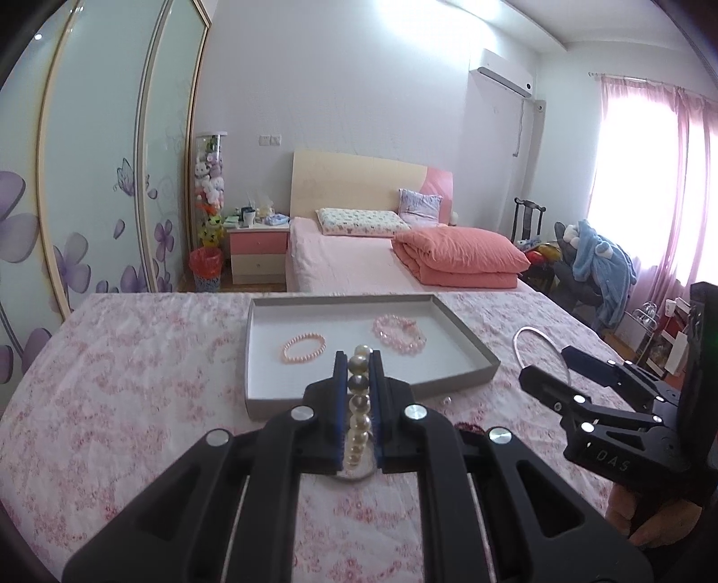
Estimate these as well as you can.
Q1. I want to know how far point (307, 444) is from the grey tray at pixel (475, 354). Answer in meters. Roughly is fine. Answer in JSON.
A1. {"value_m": 0.38}

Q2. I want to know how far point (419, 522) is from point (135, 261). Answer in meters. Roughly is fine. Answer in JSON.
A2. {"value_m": 1.62}

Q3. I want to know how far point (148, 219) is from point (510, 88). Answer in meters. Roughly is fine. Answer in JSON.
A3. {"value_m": 3.52}

